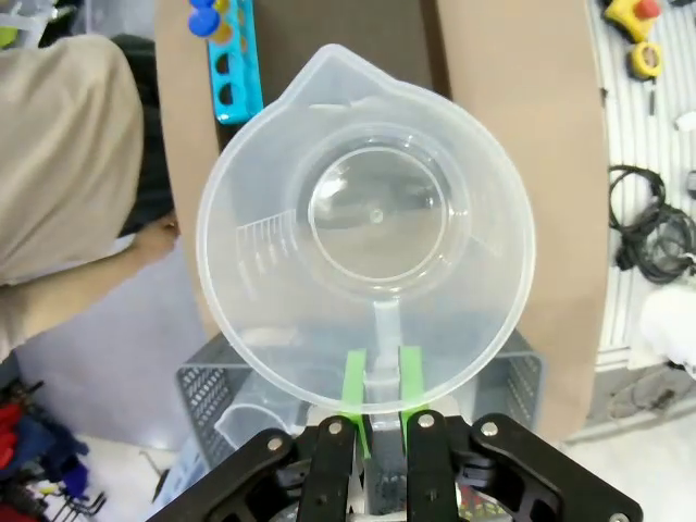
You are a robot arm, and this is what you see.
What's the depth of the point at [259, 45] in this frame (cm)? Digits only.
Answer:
44.0
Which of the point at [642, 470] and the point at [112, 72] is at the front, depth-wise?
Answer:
point at [112, 72]
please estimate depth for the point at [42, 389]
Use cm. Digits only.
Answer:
193.9
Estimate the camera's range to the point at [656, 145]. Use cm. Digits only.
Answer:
53.7
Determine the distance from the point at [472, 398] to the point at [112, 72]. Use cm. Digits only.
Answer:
68.2
